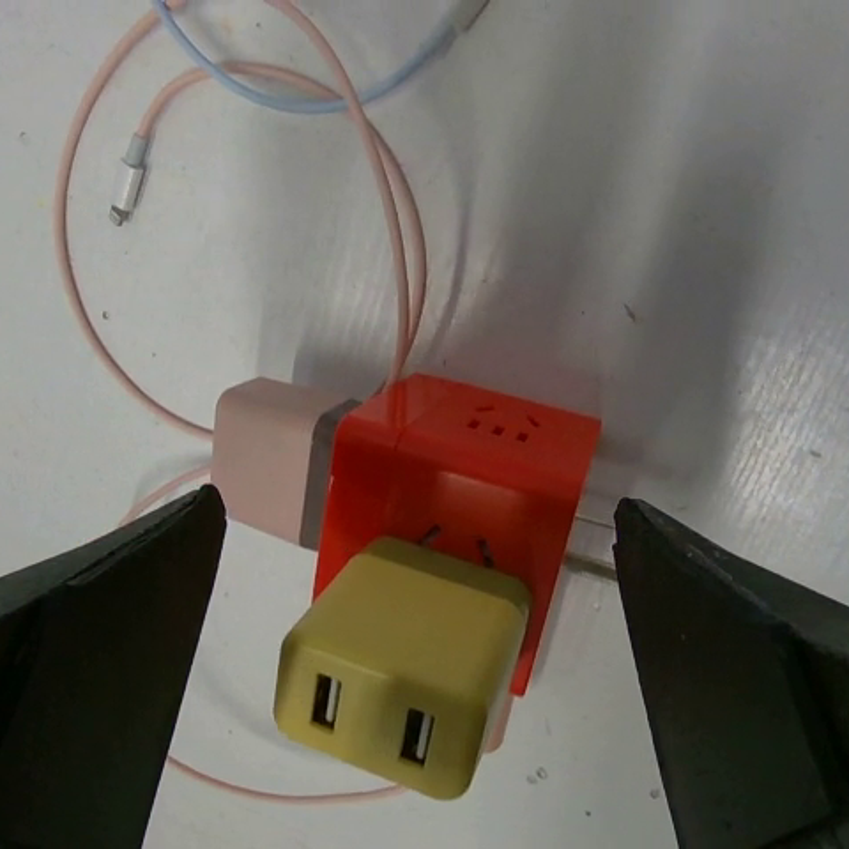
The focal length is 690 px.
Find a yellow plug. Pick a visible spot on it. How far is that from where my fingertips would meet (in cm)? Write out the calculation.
Where the fingertips would meet: pixel (417, 511), depth ≈ 14.9 cm
Yellow plug: pixel (398, 662), depth ≈ 12.5 cm
Forward = object depth − fingertip depth = 12.5 − 14.9 = -2.4 cm
Right of the fingertips ≈ -0.2 cm
Down from the fingertips ≈ 2.4 cm
Distance = √(forward² + right² + down²) = √((-2.4)² + (-0.2)² + 2.4²) = 3.4 cm
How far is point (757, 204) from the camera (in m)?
0.175
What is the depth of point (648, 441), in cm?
20.0
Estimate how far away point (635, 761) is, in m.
0.231
